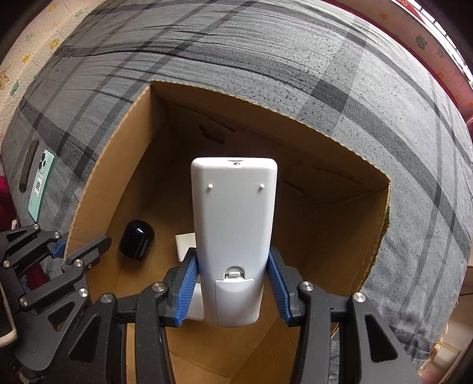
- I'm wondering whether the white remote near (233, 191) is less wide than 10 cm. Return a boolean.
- true
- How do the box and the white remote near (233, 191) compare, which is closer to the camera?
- That would be the white remote.
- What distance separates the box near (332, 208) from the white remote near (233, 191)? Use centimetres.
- I get 15 cm.
